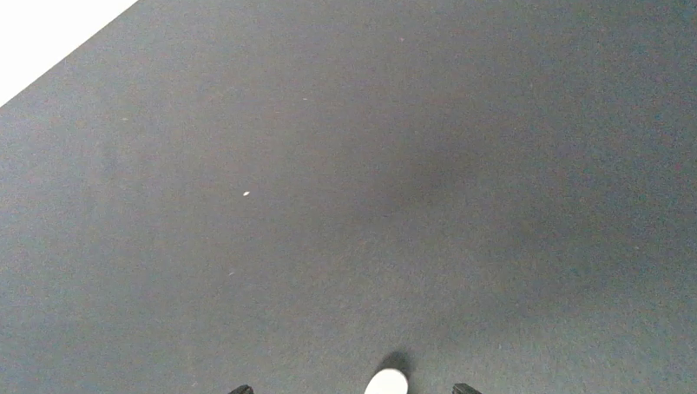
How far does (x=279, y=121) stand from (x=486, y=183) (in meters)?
0.126

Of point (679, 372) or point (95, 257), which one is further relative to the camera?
point (95, 257)

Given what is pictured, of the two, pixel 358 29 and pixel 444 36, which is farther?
pixel 358 29

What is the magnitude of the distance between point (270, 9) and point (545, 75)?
182mm

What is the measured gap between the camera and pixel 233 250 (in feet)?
0.719

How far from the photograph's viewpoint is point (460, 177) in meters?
0.182

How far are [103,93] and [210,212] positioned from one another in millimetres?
168

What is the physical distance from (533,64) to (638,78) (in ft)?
0.144

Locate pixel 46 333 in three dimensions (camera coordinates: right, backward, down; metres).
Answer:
(-0.213, -0.258, 0.096)

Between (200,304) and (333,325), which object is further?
(200,304)

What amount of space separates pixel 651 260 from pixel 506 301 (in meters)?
0.057

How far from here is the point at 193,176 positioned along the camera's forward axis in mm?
245

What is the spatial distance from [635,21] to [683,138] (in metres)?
0.060

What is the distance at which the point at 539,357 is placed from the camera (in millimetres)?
152

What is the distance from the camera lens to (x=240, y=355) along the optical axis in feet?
0.657

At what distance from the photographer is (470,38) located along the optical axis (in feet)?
0.658

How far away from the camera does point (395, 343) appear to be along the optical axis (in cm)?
17.3

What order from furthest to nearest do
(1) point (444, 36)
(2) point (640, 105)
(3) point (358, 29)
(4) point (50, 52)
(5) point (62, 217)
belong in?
(4) point (50, 52) → (5) point (62, 217) → (3) point (358, 29) → (1) point (444, 36) → (2) point (640, 105)

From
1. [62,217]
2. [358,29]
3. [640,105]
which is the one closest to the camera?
[640,105]

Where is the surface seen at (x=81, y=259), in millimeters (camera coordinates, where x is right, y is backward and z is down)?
(-192, -265, 45)

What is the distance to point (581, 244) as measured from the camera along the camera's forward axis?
15.9cm

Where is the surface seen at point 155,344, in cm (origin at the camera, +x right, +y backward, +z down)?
(-11.6, -22.2, 8.9)

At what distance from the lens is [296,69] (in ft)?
0.772
